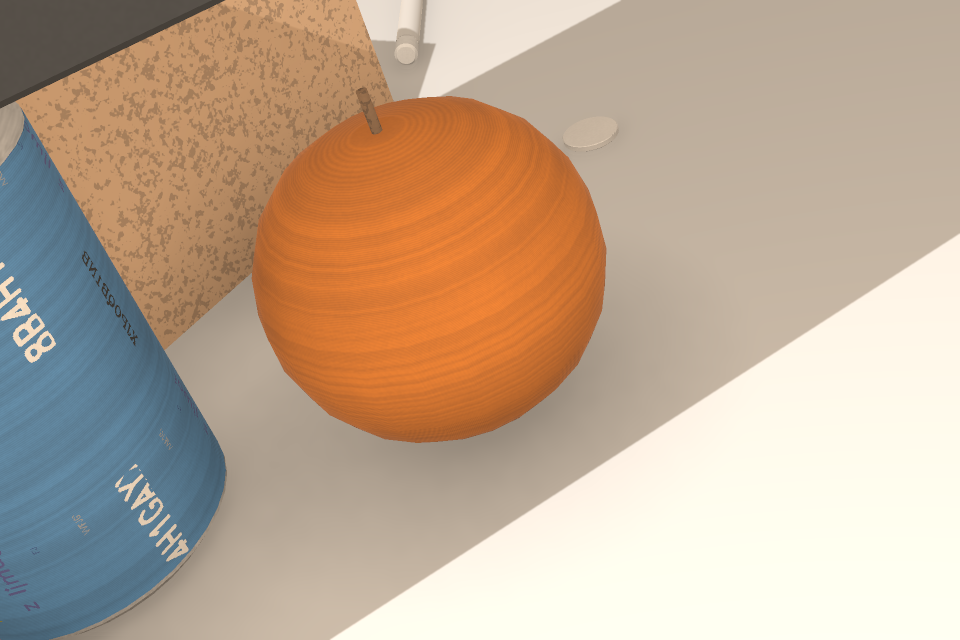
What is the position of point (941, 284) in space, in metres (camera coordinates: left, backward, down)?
(-0.110, -0.278, -0.009)

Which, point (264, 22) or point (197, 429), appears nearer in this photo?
point (197, 429)

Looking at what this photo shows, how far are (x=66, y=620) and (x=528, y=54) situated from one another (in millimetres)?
271

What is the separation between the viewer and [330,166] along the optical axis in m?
0.250

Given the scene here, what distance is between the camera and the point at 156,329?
13.77 inches

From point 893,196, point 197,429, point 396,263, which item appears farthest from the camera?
point 893,196

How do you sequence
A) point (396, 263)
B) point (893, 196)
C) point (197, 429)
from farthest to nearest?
1. point (893, 196)
2. point (197, 429)
3. point (396, 263)

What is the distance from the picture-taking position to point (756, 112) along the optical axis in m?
0.362

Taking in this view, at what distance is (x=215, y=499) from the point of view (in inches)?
11.11

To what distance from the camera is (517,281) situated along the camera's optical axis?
0.240 metres

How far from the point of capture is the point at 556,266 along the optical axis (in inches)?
9.67

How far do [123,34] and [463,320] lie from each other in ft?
0.389

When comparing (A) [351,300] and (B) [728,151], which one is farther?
(B) [728,151]

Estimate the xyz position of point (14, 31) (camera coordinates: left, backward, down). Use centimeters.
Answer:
(4.9, -12.3, -3.1)

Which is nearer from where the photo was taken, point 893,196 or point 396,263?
point 396,263

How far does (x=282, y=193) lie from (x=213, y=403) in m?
0.091

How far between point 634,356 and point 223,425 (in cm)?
11.3

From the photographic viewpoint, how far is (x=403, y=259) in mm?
235

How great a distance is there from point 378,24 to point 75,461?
1.017 ft

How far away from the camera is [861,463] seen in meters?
0.243

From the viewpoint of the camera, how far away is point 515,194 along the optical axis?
0.795 feet

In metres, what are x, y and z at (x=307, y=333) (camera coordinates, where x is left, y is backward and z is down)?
(0.037, -0.246, 0.003)

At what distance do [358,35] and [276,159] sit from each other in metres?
0.053
